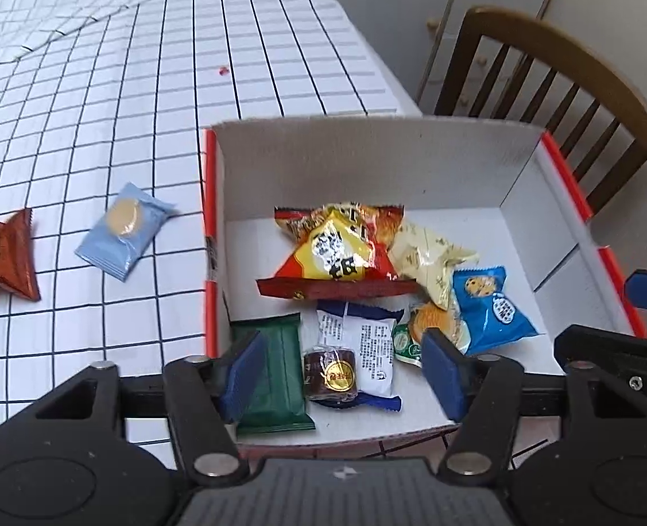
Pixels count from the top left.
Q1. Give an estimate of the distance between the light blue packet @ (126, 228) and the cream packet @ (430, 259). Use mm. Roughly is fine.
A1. 251

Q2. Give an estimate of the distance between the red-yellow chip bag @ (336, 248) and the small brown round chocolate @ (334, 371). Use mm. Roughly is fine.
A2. 84

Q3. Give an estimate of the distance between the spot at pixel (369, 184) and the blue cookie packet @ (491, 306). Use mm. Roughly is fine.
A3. 145

